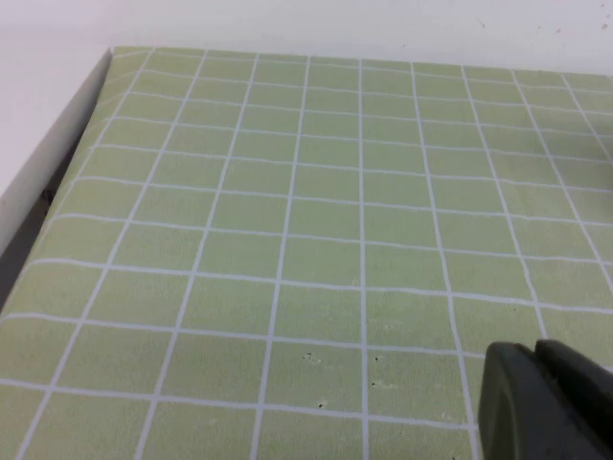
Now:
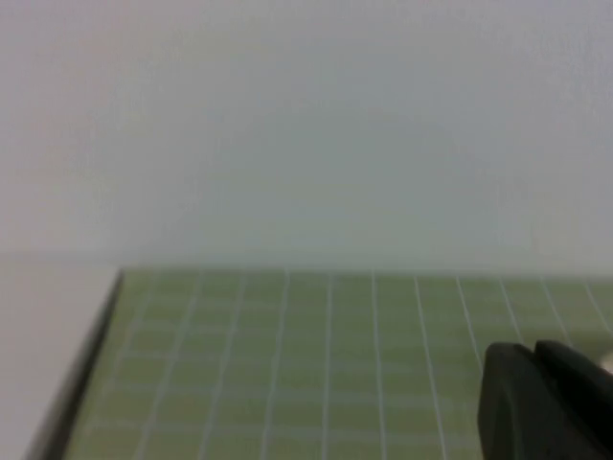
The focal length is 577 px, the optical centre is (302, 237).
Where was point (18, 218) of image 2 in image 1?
out of view
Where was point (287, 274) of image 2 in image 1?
[309, 60]
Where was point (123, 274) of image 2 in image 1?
[112, 50]
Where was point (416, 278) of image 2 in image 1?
[462, 68]
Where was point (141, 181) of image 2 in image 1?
out of view
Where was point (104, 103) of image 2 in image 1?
out of view
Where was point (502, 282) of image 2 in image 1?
[565, 75]
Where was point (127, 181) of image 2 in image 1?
out of view
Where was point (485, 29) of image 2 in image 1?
out of view
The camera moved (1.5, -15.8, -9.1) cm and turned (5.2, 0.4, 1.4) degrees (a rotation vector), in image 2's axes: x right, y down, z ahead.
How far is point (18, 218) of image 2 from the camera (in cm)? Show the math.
Match in image 1: out of view, so can't triangulate
Estimated depth ~ 60.9 cm
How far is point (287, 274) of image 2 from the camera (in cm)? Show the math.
Match in image 1: (309, 60)
Lens distortion: small
Without the rotation = (309, 60) rotated by (-5.2, -0.4, -1.4) degrees = (301, 116)
Disparity in y = 116 - 274 = -158 px
Pixels from centre = 116 - 237 = -121 px
Depth = (focal length * move down - pixels from centre * move ahead) / disparity = (577 * (-15.8) - (-121) * (-9.1)) / (-158) = (-9116.6 - 1101.1) / (-158) = -10217.7 / (-158) = 64.7 cm
